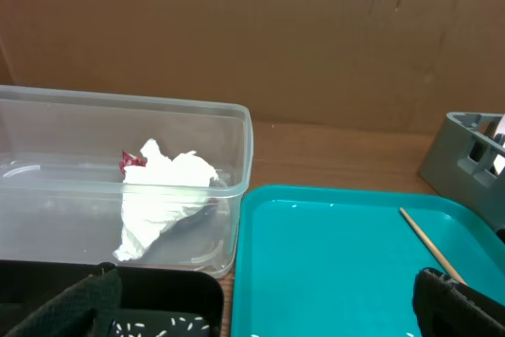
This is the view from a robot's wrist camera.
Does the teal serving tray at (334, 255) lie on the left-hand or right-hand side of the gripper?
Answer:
right
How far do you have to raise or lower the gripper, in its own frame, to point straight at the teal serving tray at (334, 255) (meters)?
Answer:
0.151 metres down
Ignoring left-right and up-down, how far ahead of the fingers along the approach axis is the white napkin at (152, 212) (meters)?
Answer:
~0.174 metres
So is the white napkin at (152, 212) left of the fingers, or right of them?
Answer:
left
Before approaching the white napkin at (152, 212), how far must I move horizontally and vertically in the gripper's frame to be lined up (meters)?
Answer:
0.110 metres left / 0.091 metres down
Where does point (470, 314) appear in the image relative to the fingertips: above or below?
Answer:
below
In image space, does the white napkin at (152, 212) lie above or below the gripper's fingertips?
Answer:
above
